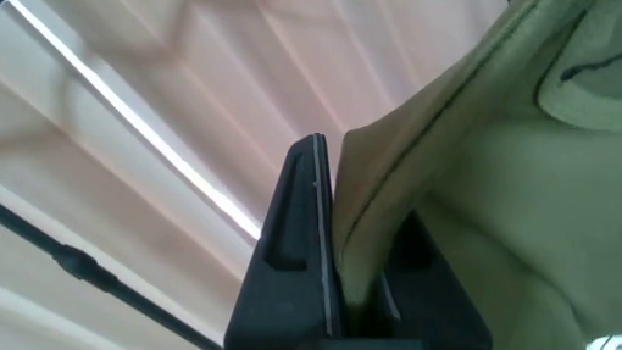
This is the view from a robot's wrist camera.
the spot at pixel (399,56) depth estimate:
0.758 m.
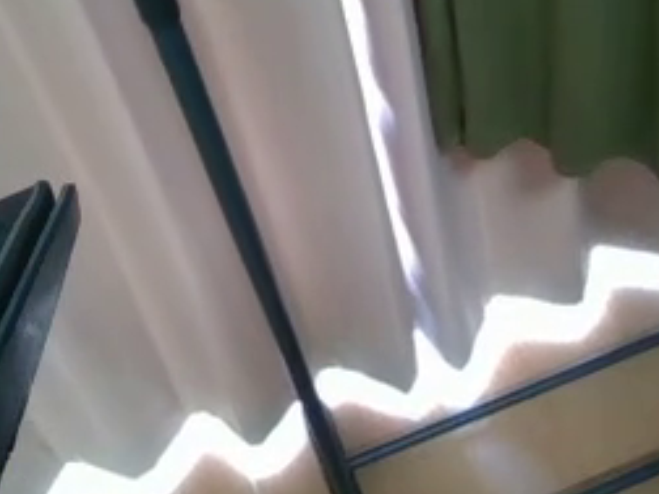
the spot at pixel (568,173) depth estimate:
0.799 m.
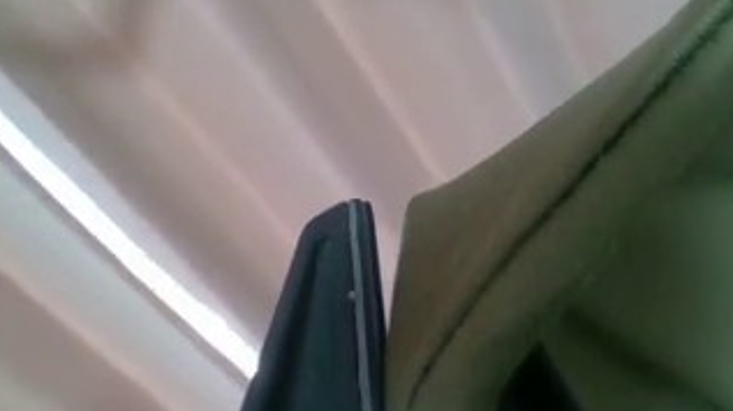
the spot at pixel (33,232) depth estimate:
0.636 m.
